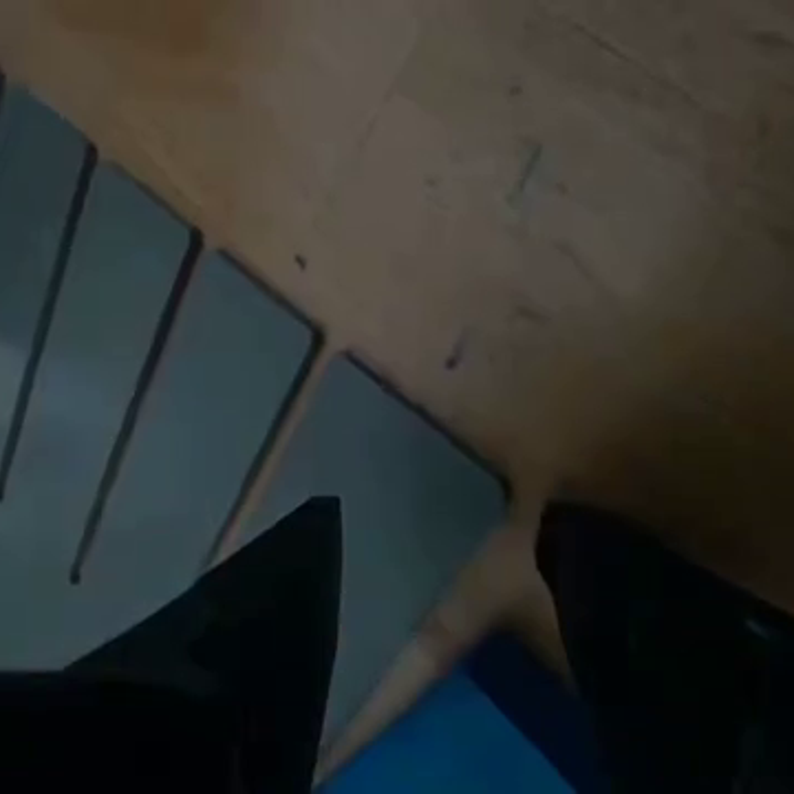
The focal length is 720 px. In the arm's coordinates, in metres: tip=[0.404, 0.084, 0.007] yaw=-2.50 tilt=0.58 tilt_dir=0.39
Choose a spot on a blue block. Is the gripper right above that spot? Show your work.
Blue block: pixel (448, 739)
Spot straight below the gripper: (463, 515)
Gap right in the picture: about -0.001 m
Gap up in the picture: about -0.041 m
Picture right, in the arm's axes = (cos(yaw), sin(yaw)) = (cos(-2.50), sin(-2.50)) = (-0.801, -0.598)
Picture up, in the arm's axes = (-sin(yaw), cos(yaw)) = (0.598, -0.801)
Move = gap right * picture right + gap up * picture up = -0.001 * (-0.801, -0.598) + (-0.041) * (0.598, -0.801) = (-0.024, 0.033) m
New position = tip + move = (0.404, 0.084) + (-0.024, 0.033) = (0.380, 0.117) m
Length of the move = sqrt((-0.024)^2 + 0.033^2) = 0.041 m
Lined up (within 0.02 m)? 0.041 >= 0.02, so no
